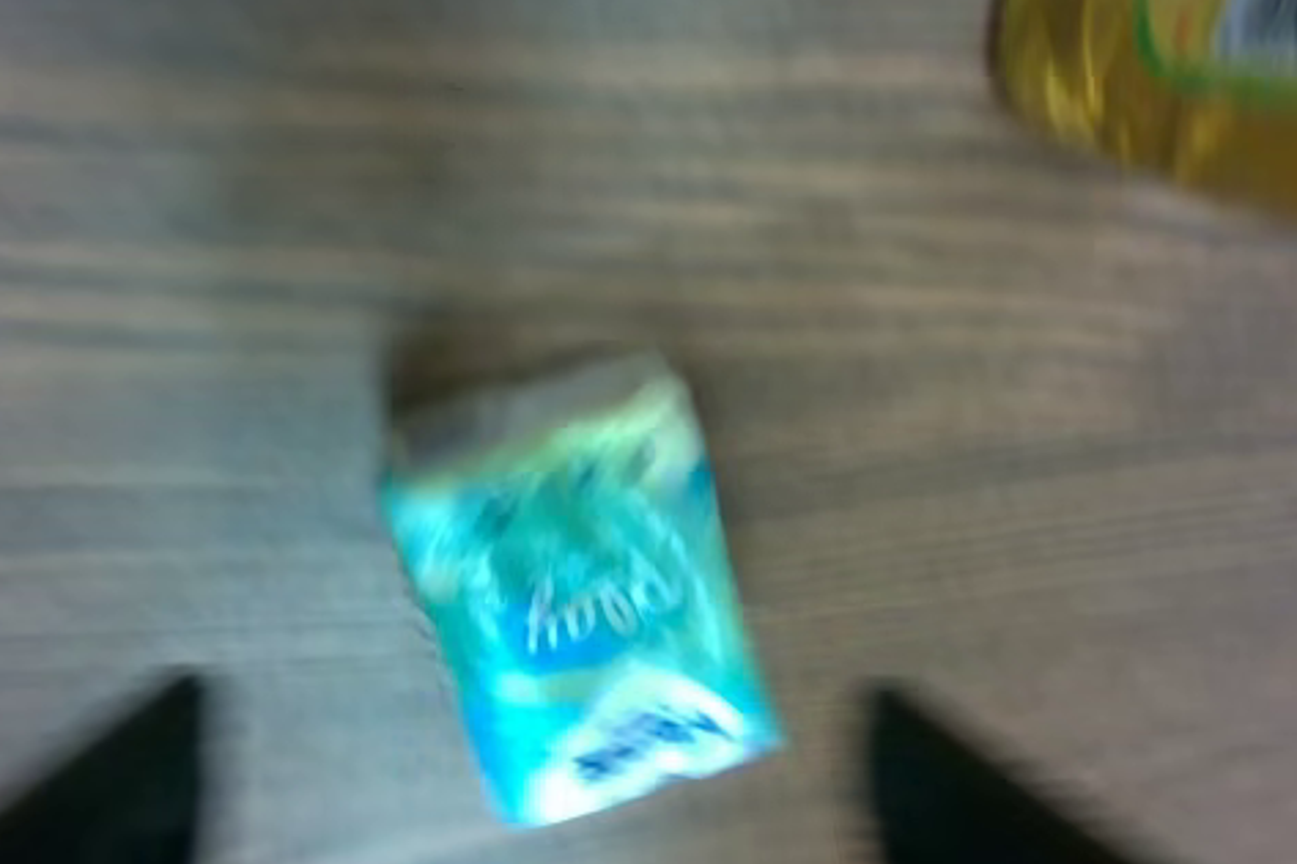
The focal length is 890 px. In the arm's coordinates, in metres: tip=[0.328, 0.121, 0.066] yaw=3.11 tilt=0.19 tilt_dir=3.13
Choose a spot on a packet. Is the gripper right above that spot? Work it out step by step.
Packet: at (552, 514)
Going straight down, the gripper lands at: (504, 495)
Offset right in the picture: about 0.007 m
Offset up in the picture: about -0.004 m
Picture right, in the arm's axes = (cos(yaw), sin(yaw)) = (cos(3.11), sin(3.11)) = (-1.000, 0.032)
Picture up, in the arm's axes = (-sin(yaw), cos(yaw)) = (-0.032, -1.000)
Move = offset right * picture right + offset up * picture up = 0.007 * (-1.000, 0.032) + (-0.004) * (-0.032, -1.000) = (-0.007, 0.004) m
New position = tip + move = (0.328, 0.121) + (-0.007, 0.004) = (0.321, 0.125) m
Length of the move = sqrt((-0.007)^2 + 0.004^2) = 0.008 m
Lined up (within 0.02 m)? 0.008 < 0.02, so yes
